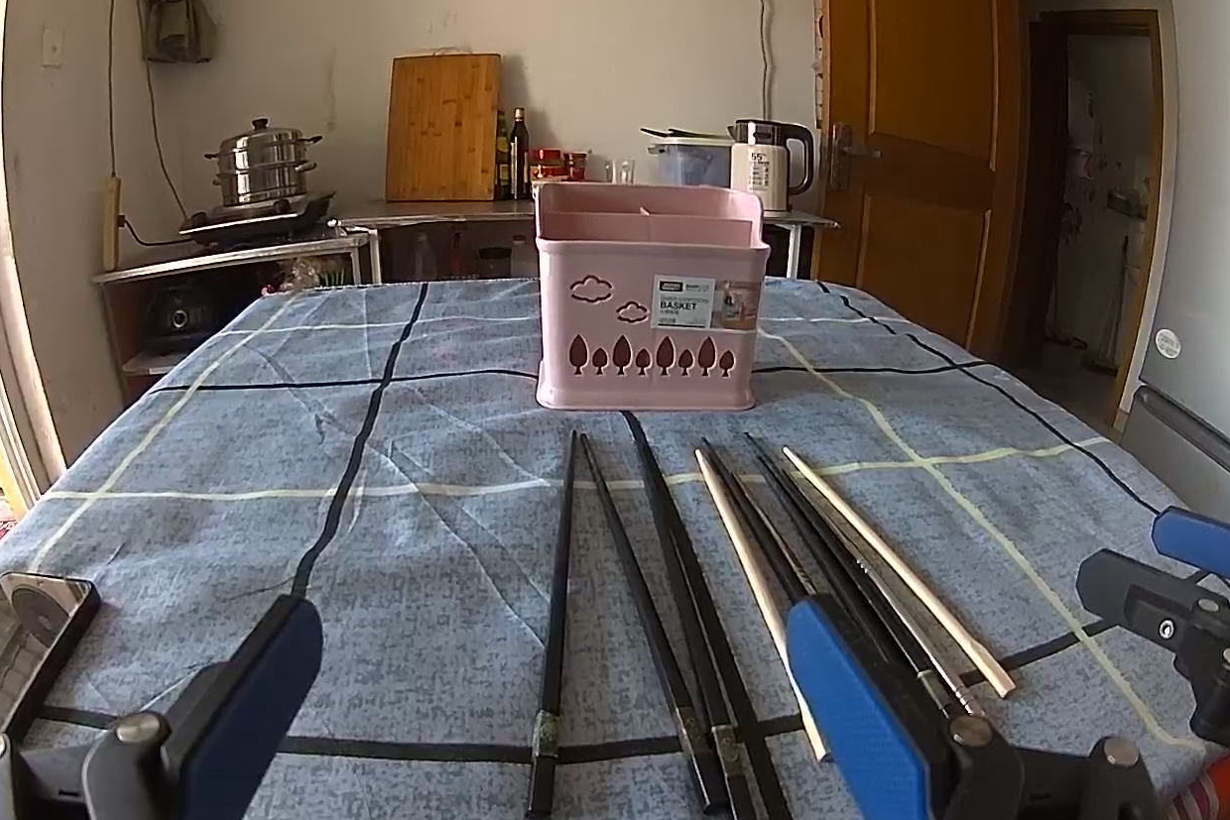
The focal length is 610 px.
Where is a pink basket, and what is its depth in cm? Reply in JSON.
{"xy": [650, 304], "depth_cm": 36.6}
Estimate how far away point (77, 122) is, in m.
0.960
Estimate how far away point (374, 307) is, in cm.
61.1
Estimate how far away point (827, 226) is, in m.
1.320
